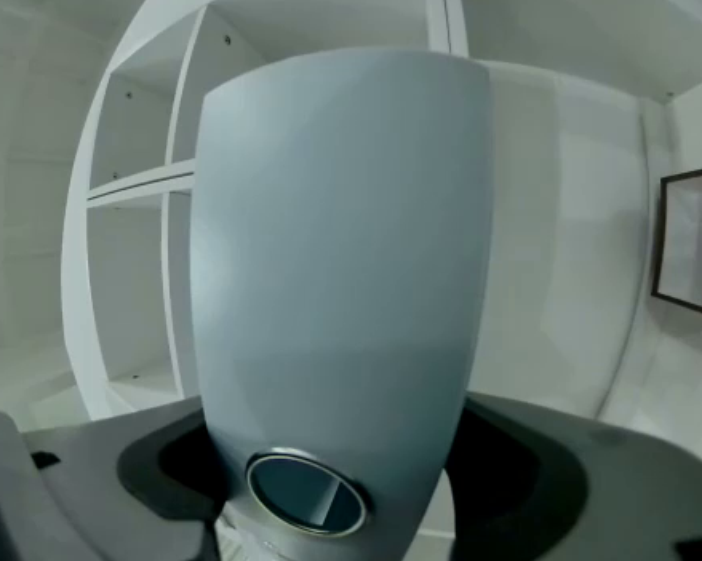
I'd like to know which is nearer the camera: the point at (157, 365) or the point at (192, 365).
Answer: The point at (192, 365)
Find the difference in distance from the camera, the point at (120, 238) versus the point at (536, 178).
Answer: Roughly 65 millimetres
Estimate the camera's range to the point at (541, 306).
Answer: Roughly 370 millimetres
